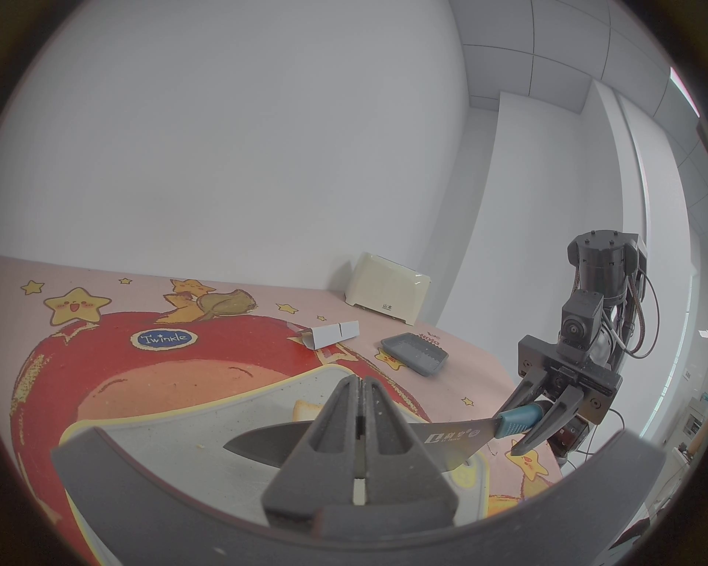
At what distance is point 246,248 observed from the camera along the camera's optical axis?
0.354 m

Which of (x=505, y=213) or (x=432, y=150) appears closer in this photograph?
(x=432, y=150)

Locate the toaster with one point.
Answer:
[385,289]

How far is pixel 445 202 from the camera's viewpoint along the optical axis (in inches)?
56.55

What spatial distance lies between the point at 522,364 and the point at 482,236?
4.481 feet

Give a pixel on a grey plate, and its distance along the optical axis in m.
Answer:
(415, 353), 0.358 m

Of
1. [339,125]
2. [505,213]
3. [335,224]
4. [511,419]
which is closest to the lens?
[511,419]

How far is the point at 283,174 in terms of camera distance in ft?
1.165

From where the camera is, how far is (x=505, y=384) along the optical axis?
34.2 centimetres

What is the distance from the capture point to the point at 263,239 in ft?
1.241

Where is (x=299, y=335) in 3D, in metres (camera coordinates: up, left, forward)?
(-0.077, 0.084, 0.269)

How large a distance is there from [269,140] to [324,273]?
38.8cm

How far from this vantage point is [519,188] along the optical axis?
109.6 cm

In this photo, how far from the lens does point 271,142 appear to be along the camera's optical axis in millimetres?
301

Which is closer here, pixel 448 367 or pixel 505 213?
pixel 448 367

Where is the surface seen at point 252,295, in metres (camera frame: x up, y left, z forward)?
(-0.024, 0.198, 0.337)

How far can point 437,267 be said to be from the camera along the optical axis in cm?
143.1

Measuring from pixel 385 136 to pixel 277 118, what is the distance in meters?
0.426

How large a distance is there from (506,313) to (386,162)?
4.046 feet
